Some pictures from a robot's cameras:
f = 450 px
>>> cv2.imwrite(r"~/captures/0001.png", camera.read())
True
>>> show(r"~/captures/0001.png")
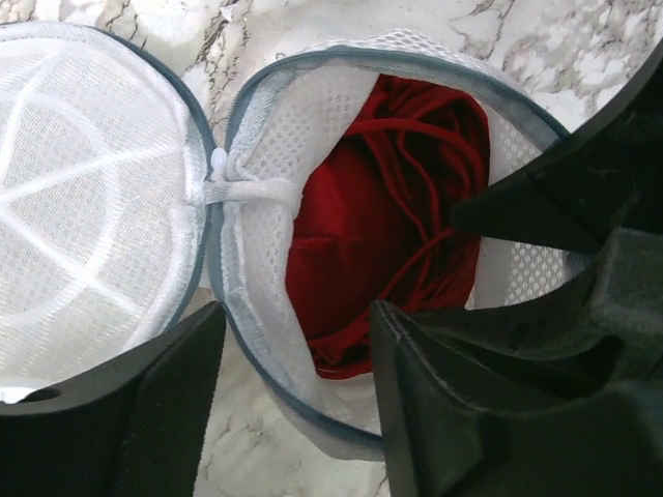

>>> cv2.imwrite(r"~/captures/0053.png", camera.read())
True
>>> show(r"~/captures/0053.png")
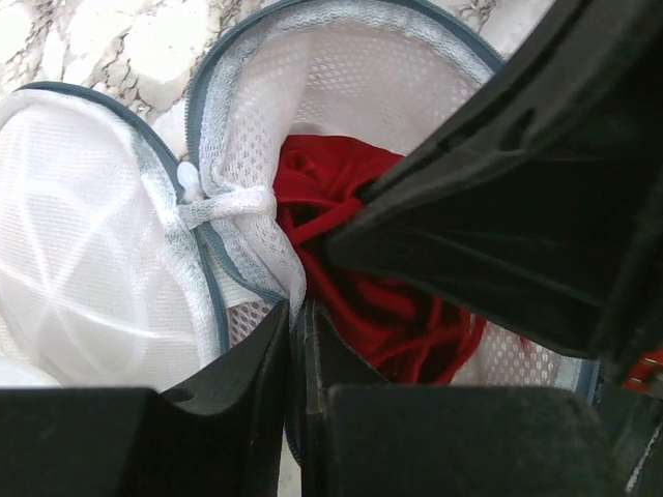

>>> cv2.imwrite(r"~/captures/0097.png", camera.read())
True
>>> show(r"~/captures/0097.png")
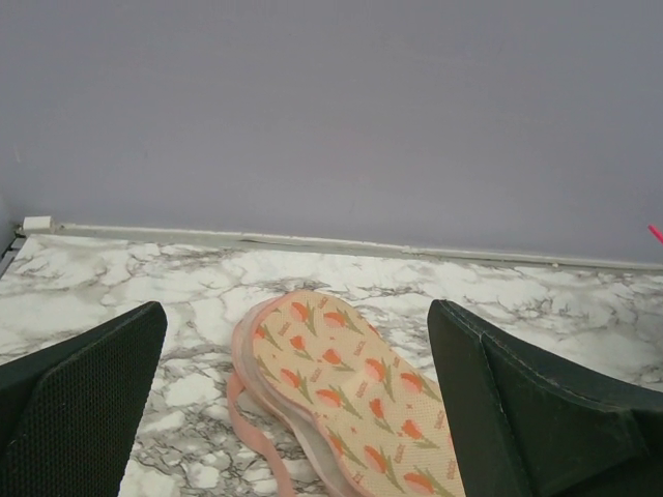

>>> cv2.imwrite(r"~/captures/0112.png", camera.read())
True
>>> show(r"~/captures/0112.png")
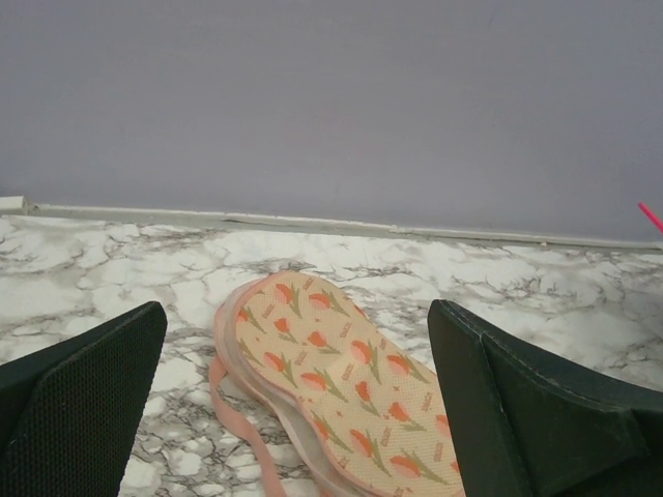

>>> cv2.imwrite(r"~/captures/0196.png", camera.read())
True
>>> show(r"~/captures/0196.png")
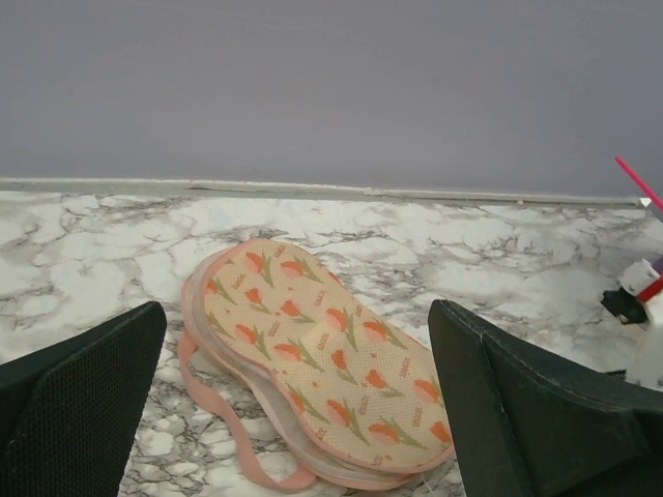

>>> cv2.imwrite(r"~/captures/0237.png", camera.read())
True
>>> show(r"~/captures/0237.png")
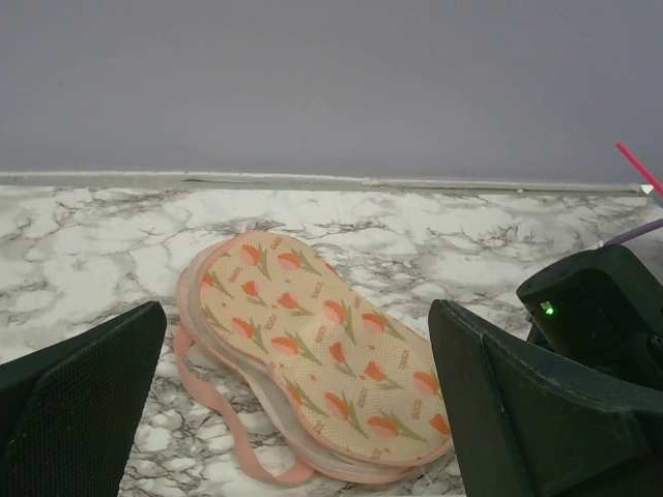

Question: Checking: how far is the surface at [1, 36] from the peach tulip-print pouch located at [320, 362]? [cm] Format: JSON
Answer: {"value_cm": 49.3}

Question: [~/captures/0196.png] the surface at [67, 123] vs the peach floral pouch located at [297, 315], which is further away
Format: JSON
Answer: {"value": "surface at [67, 123]"}

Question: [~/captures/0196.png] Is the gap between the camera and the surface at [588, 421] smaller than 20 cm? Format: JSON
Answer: {"value": true}

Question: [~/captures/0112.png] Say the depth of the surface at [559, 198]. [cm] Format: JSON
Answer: {"value_cm": 75.4}

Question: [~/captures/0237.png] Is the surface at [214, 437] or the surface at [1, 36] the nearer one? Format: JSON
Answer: {"value": "surface at [214, 437]"}

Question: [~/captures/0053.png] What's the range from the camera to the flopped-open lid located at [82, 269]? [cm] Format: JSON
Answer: {"value_cm": 17.0}

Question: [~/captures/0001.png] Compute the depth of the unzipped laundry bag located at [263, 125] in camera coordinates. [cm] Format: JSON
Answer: {"value_cm": 15.3}

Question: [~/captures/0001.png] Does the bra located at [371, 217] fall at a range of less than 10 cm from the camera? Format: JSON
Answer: {"value": false}

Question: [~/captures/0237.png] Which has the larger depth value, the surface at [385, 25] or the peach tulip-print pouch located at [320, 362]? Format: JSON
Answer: {"value": "surface at [385, 25]"}

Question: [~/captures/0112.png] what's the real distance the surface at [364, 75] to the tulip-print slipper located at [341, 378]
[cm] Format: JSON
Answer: {"value_cm": 37.4}

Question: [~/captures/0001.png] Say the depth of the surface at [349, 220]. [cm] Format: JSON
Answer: {"value_cm": 20.8}

